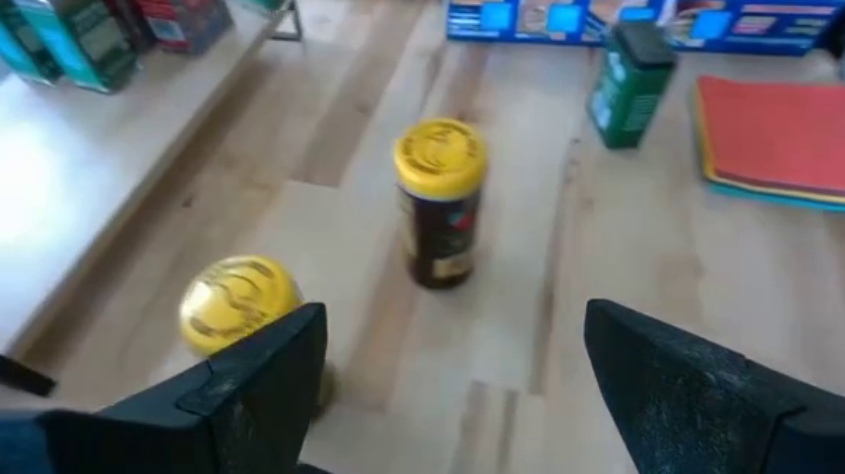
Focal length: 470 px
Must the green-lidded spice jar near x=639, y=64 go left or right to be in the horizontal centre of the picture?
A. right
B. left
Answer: B
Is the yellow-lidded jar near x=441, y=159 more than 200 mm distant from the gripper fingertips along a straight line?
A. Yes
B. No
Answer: B
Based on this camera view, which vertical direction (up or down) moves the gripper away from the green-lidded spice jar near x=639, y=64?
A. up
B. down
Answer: B
